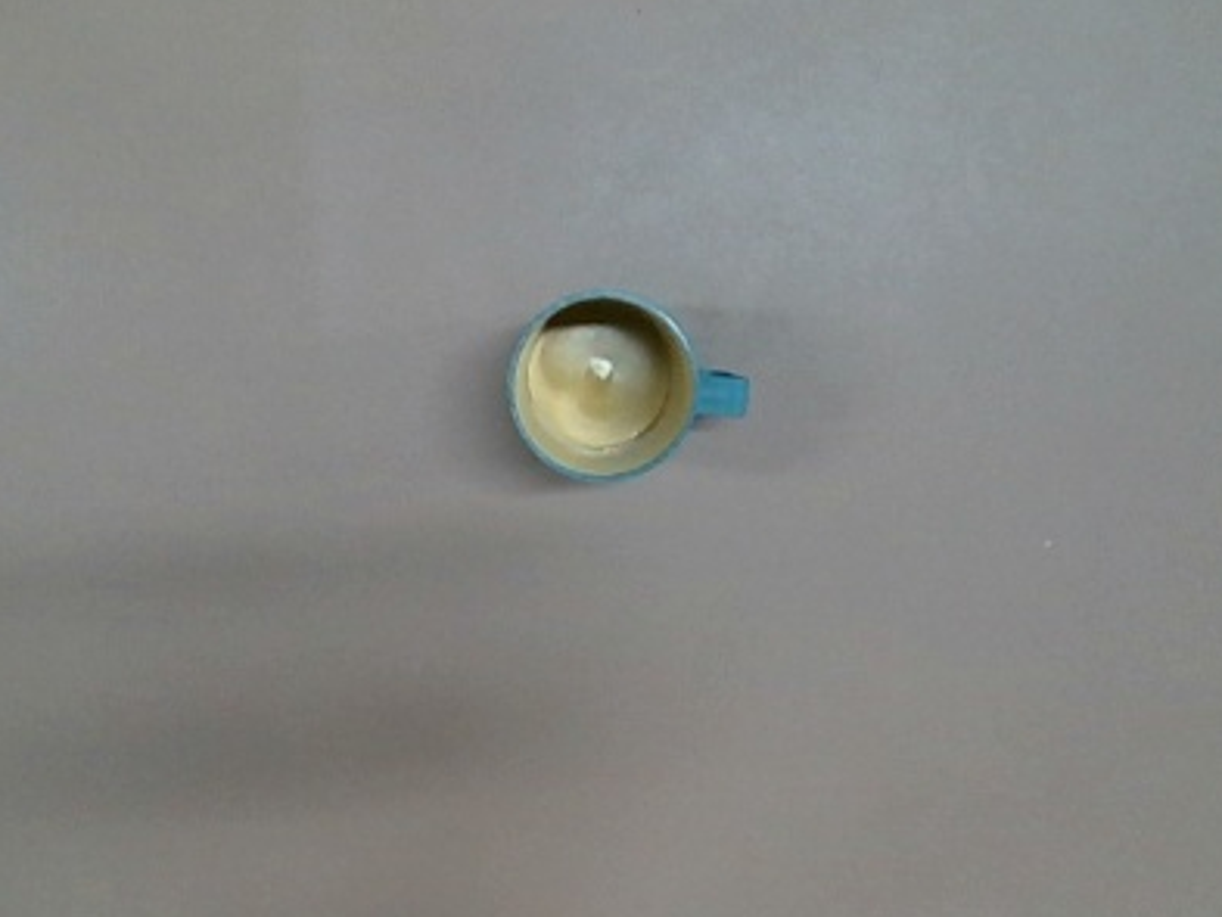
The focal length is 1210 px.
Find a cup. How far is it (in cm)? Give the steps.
Location: (607, 380)
Opposite edges: (569, 299), (662, 457)
Size in the image = sqrt((662 - 569)^2 + (457 - 299)^2) = 183 px
Actual size ≈ 9.2 cm
Distance from the camera = focal length * actual size / size in the image = 1210 * 9.2 / 183 = 60.8 cm
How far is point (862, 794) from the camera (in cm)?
65.3
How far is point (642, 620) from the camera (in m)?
0.632
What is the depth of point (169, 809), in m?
0.658
